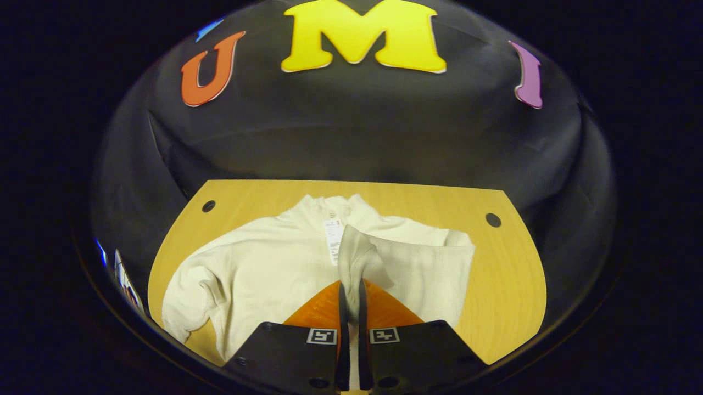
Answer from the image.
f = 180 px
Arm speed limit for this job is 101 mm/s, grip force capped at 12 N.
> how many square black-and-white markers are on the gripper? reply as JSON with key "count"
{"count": 2}
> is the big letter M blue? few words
No, it's yellow.
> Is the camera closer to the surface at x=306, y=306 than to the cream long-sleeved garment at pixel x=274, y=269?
yes
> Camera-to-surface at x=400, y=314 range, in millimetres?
79 millimeters
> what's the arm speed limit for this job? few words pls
101 mm/s
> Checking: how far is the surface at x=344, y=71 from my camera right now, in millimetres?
277 millimeters
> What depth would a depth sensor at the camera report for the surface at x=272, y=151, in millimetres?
453 millimeters
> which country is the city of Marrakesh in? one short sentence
Marrakesh is in Morocco.
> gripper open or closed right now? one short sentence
The gripper is closed.
